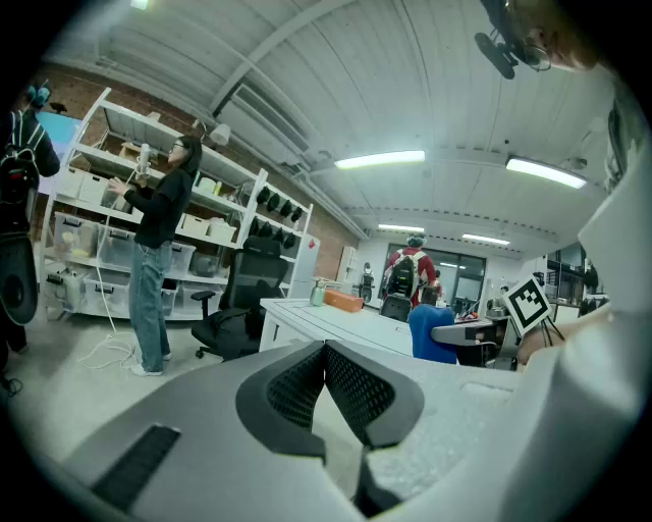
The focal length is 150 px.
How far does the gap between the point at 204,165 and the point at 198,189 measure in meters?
0.612

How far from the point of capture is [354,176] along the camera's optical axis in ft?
9.304

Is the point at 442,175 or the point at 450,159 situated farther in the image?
the point at 442,175

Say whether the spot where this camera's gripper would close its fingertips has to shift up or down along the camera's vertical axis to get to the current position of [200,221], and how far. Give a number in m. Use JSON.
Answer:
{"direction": "up", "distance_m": 0.457}

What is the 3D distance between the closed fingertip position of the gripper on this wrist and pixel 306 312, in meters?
0.590

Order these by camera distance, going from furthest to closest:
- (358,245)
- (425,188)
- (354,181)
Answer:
(358,245)
(354,181)
(425,188)

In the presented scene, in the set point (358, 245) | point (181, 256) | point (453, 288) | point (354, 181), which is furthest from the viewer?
point (358, 245)

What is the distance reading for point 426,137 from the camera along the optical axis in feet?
4.681

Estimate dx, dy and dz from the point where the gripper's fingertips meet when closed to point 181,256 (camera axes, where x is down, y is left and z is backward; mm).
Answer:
(-108, 1329, -1016)

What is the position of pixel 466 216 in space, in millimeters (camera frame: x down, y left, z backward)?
(-1046, -3225, -2727)

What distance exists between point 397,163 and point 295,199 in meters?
2.057

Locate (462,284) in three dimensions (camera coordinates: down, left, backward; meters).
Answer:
(0.725, -4.387, -3.966)

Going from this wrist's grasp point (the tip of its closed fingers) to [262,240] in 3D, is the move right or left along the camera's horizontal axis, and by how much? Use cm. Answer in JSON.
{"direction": "left", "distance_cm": 58.0}

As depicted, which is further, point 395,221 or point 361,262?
point 361,262

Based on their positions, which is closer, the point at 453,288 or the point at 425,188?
the point at 425,188

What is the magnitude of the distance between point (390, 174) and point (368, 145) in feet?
2.576

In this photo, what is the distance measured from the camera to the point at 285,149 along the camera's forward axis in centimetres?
198.6

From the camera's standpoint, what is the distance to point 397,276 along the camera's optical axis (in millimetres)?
1602

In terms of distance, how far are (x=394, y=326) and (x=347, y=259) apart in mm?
4097

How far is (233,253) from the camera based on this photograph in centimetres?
127.1

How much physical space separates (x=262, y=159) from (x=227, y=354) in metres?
2.730

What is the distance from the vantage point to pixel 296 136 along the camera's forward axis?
1820 millimetres

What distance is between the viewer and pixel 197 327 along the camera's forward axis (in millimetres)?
804

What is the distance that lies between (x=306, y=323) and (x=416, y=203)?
3653mm

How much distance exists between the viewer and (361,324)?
66.6 cm

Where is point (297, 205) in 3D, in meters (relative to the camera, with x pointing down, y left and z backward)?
(-0.872, 0.412, -2.265)

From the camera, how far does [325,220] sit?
3994mm
